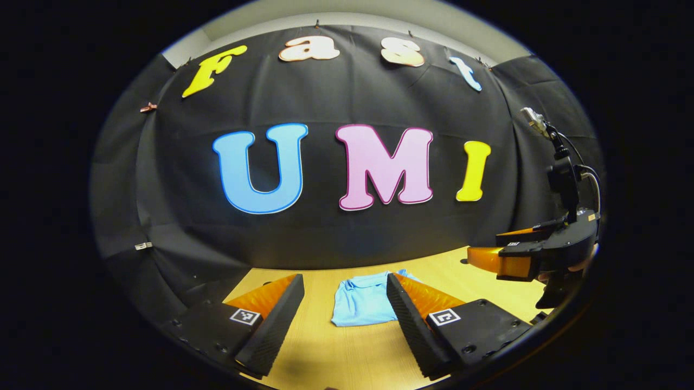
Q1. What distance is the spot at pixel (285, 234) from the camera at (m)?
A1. 0.59

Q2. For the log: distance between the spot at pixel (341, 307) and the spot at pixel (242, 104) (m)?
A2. 0.83

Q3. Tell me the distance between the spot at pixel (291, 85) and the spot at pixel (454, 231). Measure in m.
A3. 0.92

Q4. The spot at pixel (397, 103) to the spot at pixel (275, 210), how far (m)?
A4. 0.59

